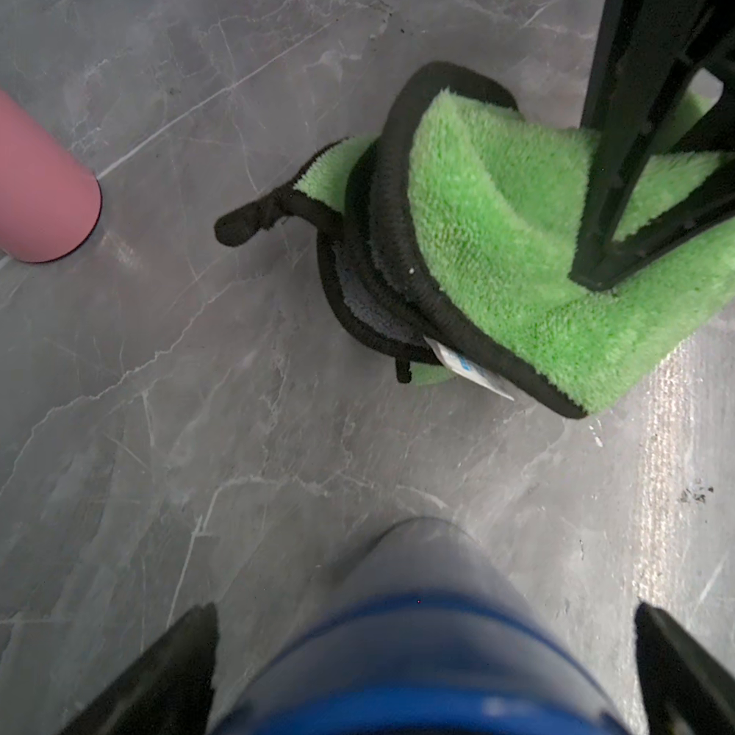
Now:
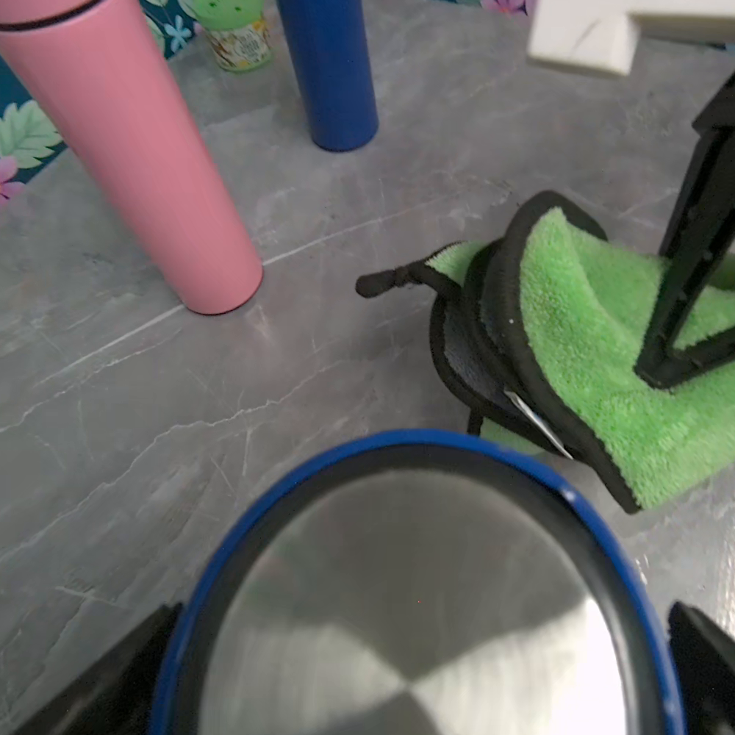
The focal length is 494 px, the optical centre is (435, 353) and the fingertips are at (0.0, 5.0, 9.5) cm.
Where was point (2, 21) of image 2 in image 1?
out of view
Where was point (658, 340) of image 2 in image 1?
[594, 238]
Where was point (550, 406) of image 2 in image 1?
[478, 349]
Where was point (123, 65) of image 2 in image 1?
out of view
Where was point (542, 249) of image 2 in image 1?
[431, 167]
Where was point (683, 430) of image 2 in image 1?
[632, 336]
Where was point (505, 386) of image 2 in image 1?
[422, 333]
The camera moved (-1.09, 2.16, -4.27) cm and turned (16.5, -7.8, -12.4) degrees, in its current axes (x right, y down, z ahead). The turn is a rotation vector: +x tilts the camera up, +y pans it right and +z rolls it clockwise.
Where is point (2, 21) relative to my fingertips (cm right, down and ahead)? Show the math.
Same point in image 1: out of view, so can't triangulate
Estimated depth ≈ 19.9 cm
Right of the camera ≈ -17.4 cm
Down from the camera ≈ -12.6 cm
From the fingertips = (right, down, depth) − fingertips = (-17.4, -12.6, 19.9) − (0.0, 5.0, 9.5) = (-17.4, -17.6, 10.4) cm
Between the fingers? no
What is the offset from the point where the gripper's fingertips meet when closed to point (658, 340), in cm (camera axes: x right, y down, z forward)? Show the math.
Same point in image 1: (594, 238)
Lens distortion: small, but non-square pixels can throw off triangulation
Estimated depth ≈ 17.2 cm
Right of the camera = (x − centre x) × depth / focal length = (658 − 435) × 17.2 / 494 = 7.8 cm
Down from the camera = (y − centre y) × depth / focal length = (340 − 353) × 17.2 / 494 = -0.5 cm
From the fingertips = (right, down, depth) − fingertips = (7.8, -0.5, 17.2) − (0.0, 5.0, 9.5) = (7.8, -5.5, 7.7) cm
Between the fingers? no
